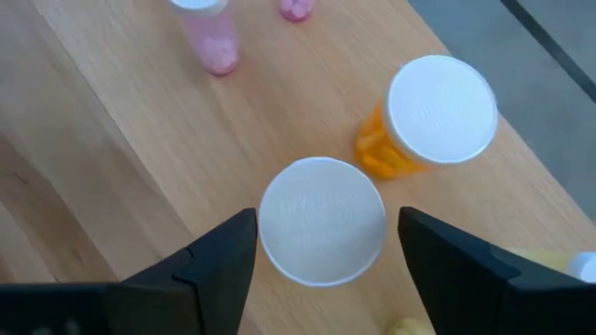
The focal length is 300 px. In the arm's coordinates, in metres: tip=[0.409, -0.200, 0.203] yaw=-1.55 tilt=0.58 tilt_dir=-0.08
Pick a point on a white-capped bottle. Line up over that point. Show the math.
White-capped bottle: pixel (320, 221)
Where the gripper would land: (332, 220)
Gap right in the image ≈ -0.005 m
Gap up in the image ≈ -0.001 m
Image right, in the arm's axes = (cos(yaw), sin(yaw)) = (cos(-1.55), sin(-1.55)) = (0.021, -1.000)
Image up, in the arm's axes = (-sin(yaw), cos(yaw)) = (1.000, 0.021)
Move = gap right × image right + gap up × image up = -0.005 × (0.021, -1.000) + (-0.001) × (1.000, 0.021) = (-0.001, 0.005) m
Target = tip + move = (0.409, -0.200) + (-0.001, 0.005) = (0.408, -0.195) m
Length of the move = √((-0.001)² + 0.005²) = 0.005 m
Already lined up (within 0.02 m)? 0.005 < 0.02, so yes
